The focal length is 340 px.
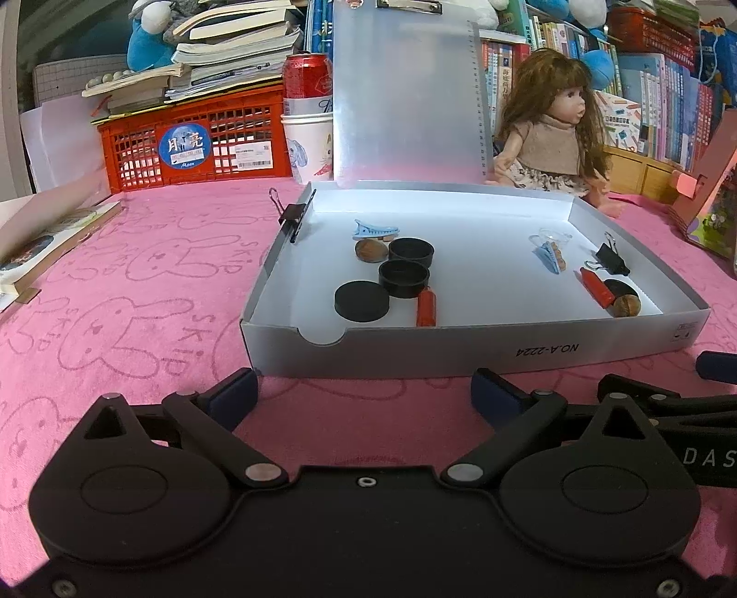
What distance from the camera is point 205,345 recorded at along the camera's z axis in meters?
0.182

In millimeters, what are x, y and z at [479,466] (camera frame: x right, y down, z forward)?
(23, 36, 61)

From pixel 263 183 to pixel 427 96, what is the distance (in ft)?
0.870

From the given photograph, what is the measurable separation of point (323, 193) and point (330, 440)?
0.853 ft

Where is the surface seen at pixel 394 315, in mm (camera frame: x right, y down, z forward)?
(17, 15, 205)

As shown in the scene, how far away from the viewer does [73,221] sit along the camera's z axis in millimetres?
347

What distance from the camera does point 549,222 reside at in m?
0.333

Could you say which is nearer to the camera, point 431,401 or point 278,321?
point 431,401

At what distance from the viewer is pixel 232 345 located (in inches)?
7.21

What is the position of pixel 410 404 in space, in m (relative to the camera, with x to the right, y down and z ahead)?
(0.021, 0.053, 0.152)

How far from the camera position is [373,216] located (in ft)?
1.080

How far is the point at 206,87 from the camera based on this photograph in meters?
0.403

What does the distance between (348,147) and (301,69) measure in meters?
0.122

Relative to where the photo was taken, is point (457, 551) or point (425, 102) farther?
point (425, 102)

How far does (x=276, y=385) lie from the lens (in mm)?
159

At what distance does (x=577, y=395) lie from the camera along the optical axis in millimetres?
149

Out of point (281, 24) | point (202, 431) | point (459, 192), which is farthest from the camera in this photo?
point (281, 24)

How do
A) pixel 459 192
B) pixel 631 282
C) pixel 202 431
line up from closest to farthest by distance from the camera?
pixel 202 431, pixel 631 282, pixel 459 192

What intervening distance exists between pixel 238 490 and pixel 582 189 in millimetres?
531

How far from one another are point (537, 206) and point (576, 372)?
23.8 centimetres

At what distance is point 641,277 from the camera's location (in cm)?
22.8

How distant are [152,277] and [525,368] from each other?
0.276 meters

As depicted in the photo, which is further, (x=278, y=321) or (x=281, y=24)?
(x=281, y=24)
